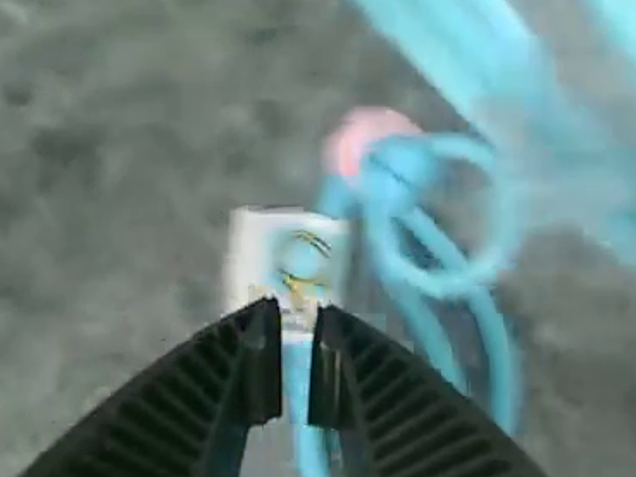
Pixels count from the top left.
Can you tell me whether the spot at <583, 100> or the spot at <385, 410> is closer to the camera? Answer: spot at <385, 410>
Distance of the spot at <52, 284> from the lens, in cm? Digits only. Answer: 17
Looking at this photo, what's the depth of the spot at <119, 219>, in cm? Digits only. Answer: 17
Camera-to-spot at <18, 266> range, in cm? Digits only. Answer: 17
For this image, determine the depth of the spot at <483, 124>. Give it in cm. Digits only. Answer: 18
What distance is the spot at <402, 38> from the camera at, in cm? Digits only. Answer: 17
